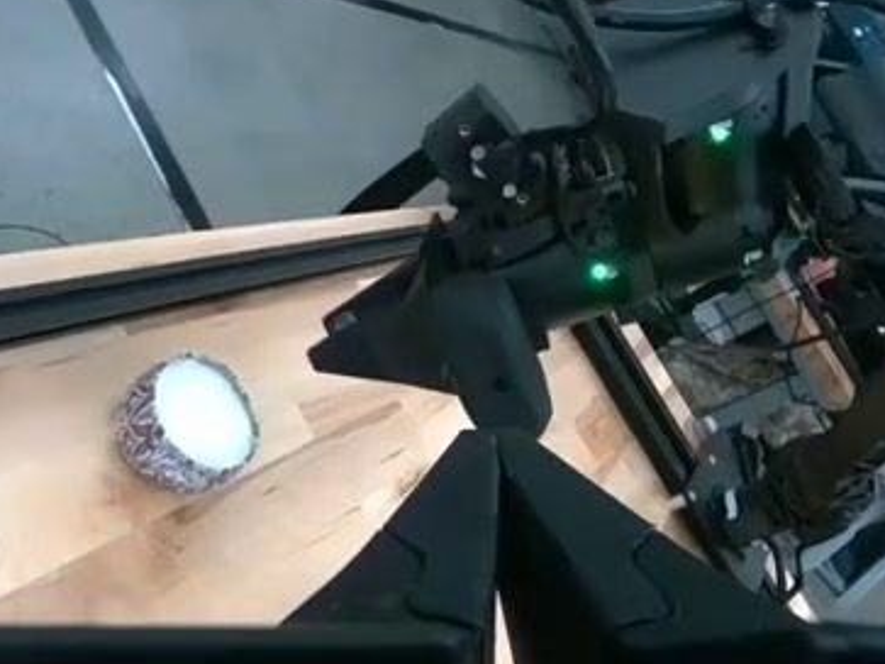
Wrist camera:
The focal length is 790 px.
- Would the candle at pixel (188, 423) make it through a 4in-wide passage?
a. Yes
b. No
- a.
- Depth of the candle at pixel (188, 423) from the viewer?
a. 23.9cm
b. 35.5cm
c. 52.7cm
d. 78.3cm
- b.
